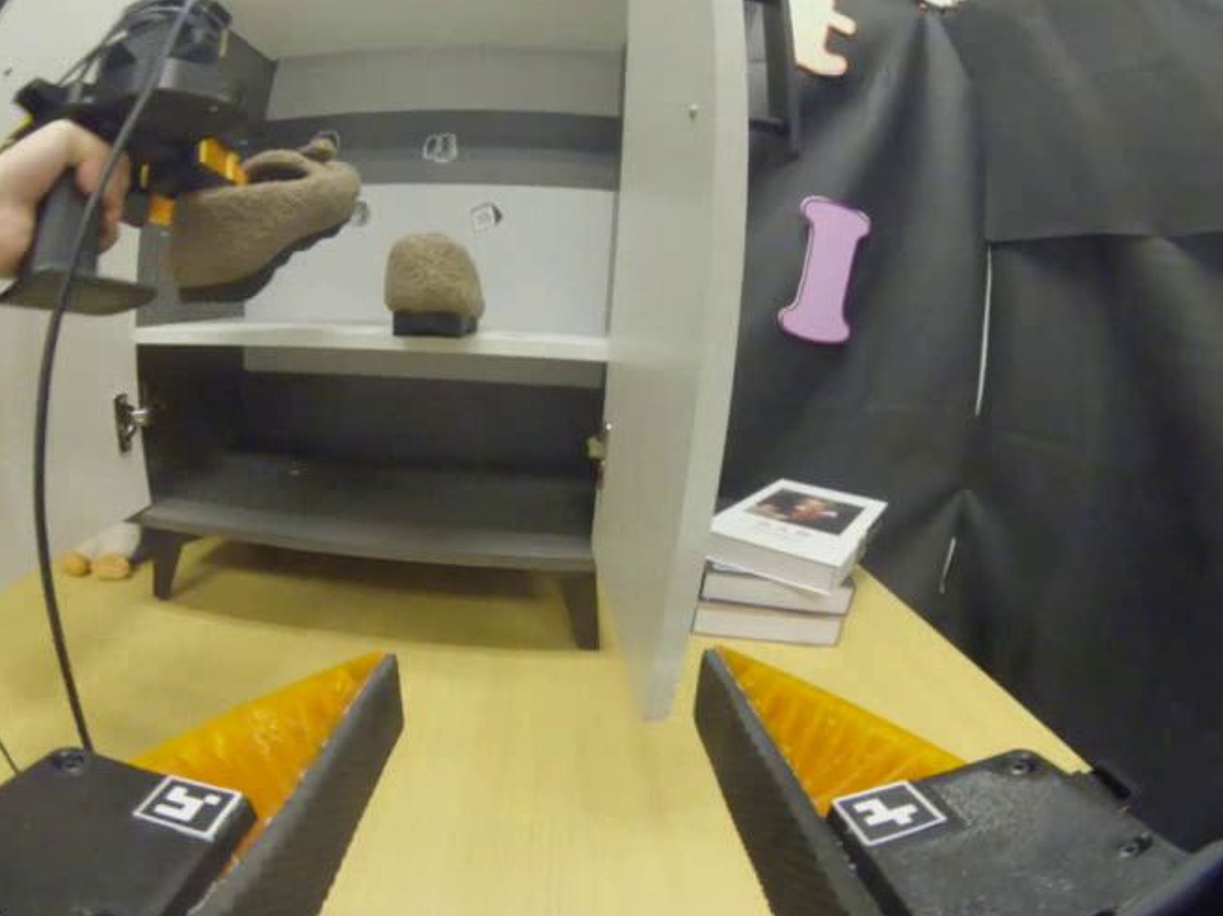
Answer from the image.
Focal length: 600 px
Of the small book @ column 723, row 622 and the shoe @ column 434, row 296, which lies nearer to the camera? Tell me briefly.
That would be the shoe.
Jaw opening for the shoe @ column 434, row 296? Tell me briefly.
Just about 7.1 cm.
